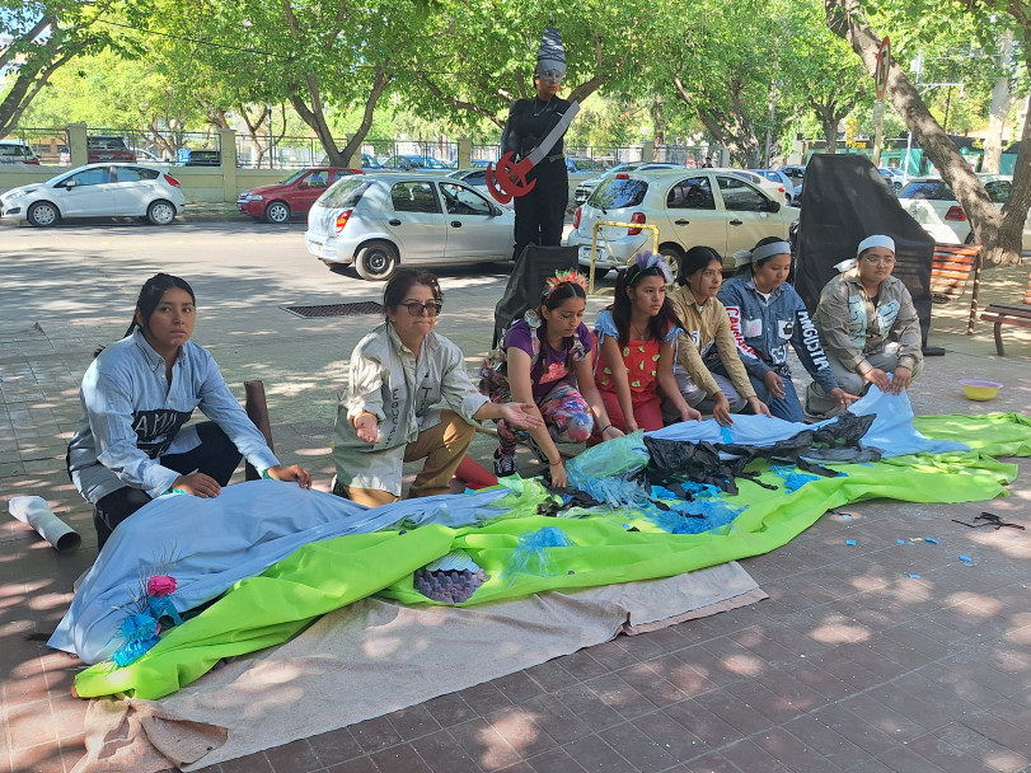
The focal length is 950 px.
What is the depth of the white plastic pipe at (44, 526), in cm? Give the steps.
Opposite edges: (13, 497), (78, 546)
Real size ≈ 36.6 cm
Apparent size = √((78 - 13)² + (546 - 497)²) = 81 px
Depth = focal length × real size / apparent size = 950 × 36.6 / 81 = 429.3 cm
